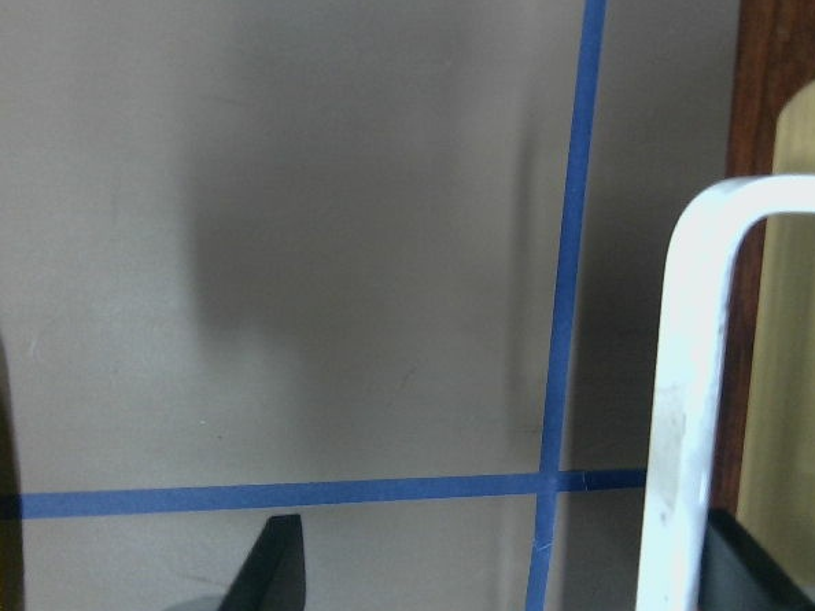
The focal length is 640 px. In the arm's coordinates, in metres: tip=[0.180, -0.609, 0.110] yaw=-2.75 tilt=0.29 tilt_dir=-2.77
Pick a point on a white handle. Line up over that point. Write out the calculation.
White handle: at (686, 378)
Where the gripper would land: (395, 402)
Gap right in the image ≈ 0.031 m
Gap up in the image ≈ 0.042 m
Image right, in the arm's axes = (cos(yaw), sin(yaw)) = (cos(-2.75), sin(-2.75)) = (-0.924, -0.382)
Image up, in the arm's axes = (-sin(yaw), cos(yaw)) = (0.382, -0.924)
Move = gap right × image right + gap up × image up = 0.031 × (-0.924, -0.382) + 0.042 × (0.382, -0.924) = (-0.013, -0.051) m
New position = tip + move = (0.180, -0.609) + (-0.013, -0.051) = (0.167, -0.660) m
Length of the move = √((-0.013)² + (-0.051)²) = 0.053 m
Lined up before the move (within 0.02 m)? 0.053 ≥ 0.02, so no
